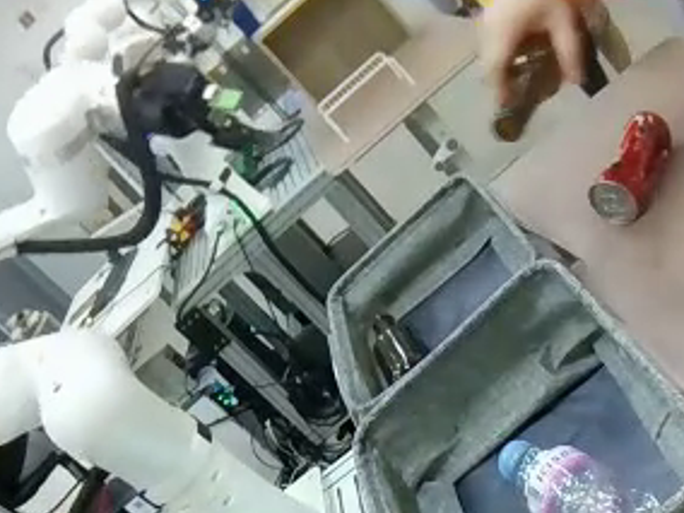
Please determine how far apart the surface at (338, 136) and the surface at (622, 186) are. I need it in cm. Going straight from the surface at (338, 136) to the surface at (622, 186) covers 164.8 centimetres.
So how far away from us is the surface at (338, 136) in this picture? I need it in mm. The surface at (338, 136) sits 2413 millimetres from the camera.
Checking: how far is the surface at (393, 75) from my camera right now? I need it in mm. Measured from the camera, the surface at (393, 75) is 2454 millimetres away.
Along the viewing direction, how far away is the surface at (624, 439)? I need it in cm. The estimated depth of the surface at (624, 439) from the camera is 60.8 centimetres.
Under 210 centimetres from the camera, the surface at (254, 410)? no
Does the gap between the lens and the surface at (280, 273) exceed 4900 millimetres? no
